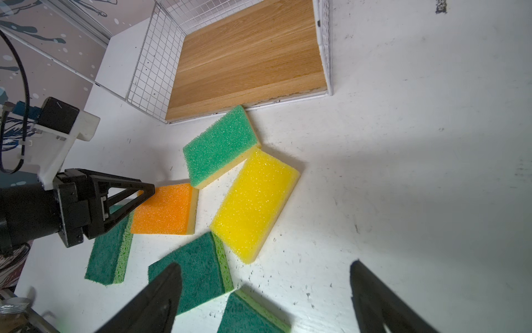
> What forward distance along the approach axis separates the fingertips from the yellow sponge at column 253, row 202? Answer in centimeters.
12
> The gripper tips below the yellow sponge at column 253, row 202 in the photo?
yes
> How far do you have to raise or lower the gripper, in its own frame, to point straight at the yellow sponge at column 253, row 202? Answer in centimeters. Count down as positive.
5
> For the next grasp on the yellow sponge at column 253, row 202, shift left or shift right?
left
